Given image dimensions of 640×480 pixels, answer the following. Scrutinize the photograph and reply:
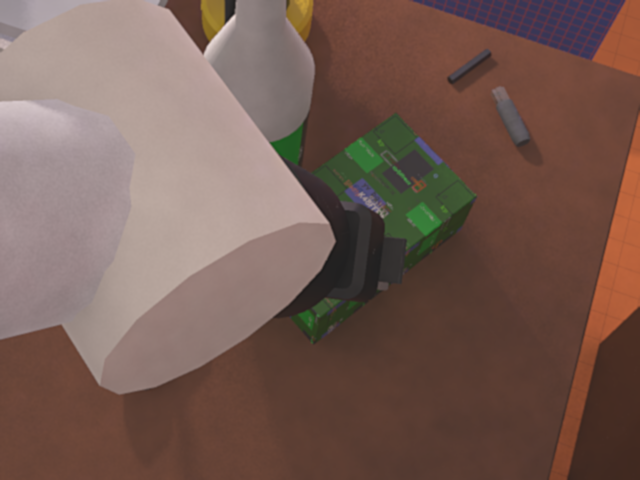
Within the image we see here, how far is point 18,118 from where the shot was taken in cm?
28.4

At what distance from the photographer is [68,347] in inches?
30.90

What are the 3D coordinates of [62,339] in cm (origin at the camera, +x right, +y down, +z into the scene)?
(-20.0, 7.7, 78.7)

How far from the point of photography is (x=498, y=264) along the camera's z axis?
2.766ft

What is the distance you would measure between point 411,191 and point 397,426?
0.598ft

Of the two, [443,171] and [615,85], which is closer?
[443,171]

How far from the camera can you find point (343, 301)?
75.5 cm

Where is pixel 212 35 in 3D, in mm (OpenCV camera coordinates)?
(-95, -180, 891)

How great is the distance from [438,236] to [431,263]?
3.5 cm

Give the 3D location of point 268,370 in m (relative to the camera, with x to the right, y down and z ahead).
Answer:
(-0.040, 0.102, 0.790)

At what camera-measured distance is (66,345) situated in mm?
785

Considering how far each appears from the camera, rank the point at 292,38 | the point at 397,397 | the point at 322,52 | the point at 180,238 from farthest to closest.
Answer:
1. the point at 322,52
2. the point at 397,397
3. the point at 292,38
4. the point at 180,238

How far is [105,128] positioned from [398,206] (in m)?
0.501

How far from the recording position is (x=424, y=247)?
807 mm

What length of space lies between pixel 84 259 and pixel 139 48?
7.5 cm

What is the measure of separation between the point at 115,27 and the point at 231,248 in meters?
0.086

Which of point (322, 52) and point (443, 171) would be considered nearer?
point (443, 171)

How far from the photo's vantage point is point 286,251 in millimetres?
321

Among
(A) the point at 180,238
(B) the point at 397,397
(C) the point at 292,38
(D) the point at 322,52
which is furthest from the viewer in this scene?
(D) the point at 322,52

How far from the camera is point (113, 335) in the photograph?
29.7 cm

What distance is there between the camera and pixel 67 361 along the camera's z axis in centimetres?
78.0

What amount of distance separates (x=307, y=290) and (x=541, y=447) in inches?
16.46
